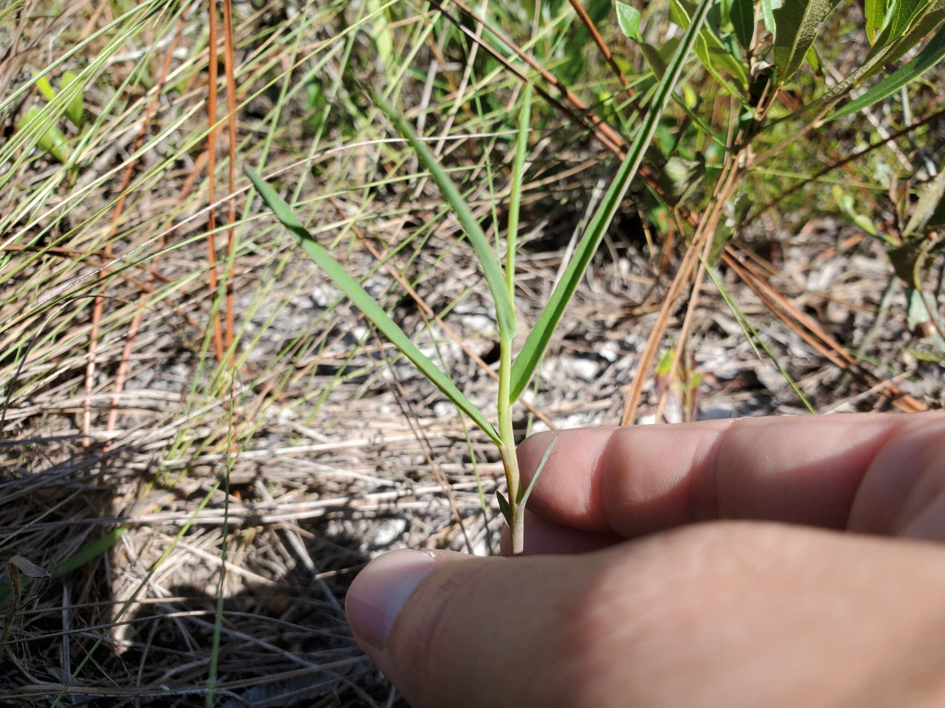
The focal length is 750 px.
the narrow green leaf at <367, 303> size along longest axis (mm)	57
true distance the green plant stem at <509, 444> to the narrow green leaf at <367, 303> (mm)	39
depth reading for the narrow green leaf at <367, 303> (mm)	115
